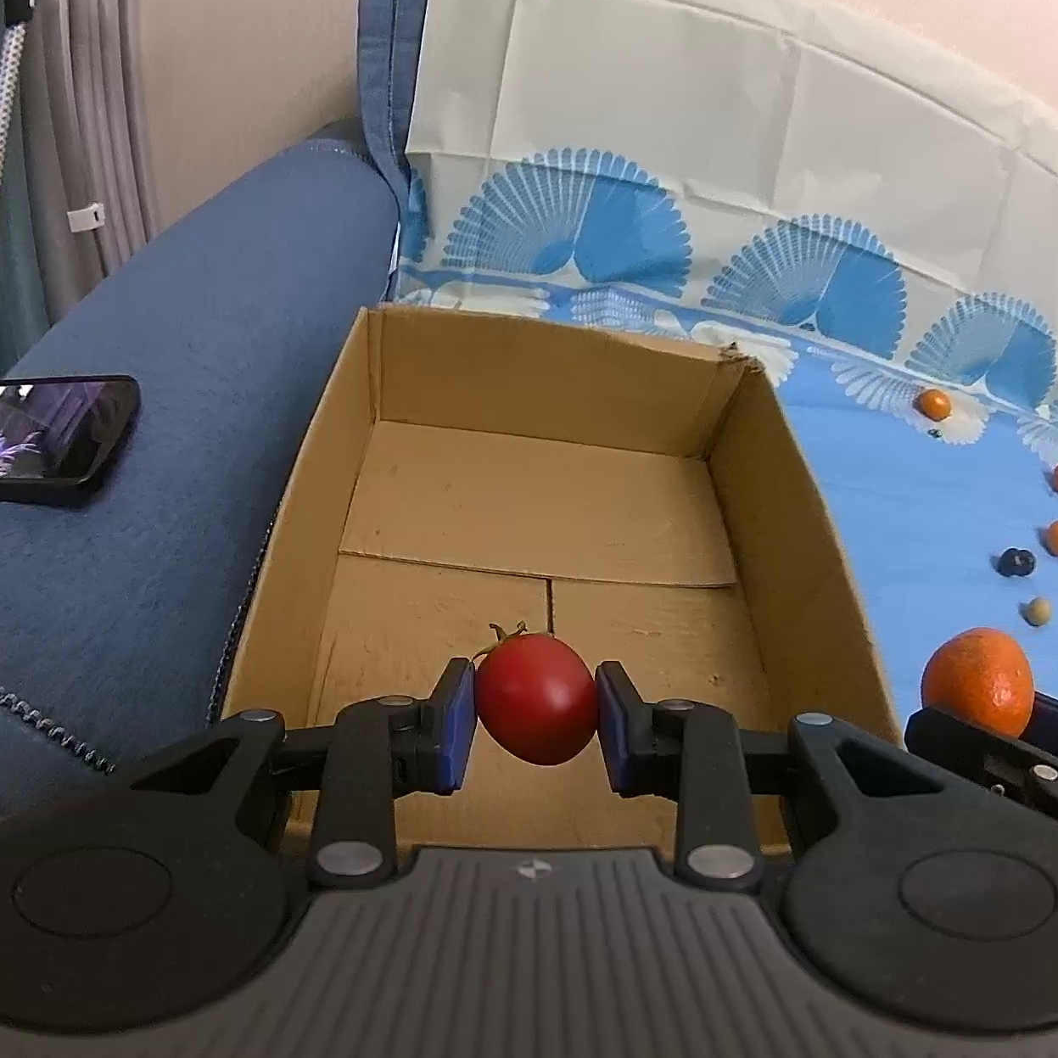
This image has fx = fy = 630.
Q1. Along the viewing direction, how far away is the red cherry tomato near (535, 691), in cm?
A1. ~13.8 centimetres

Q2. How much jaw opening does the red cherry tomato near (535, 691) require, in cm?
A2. ~3.2 centimetres

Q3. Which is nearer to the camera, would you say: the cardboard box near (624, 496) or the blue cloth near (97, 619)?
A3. the blue cloth

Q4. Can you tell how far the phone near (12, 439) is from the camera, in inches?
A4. ~8.6 inches

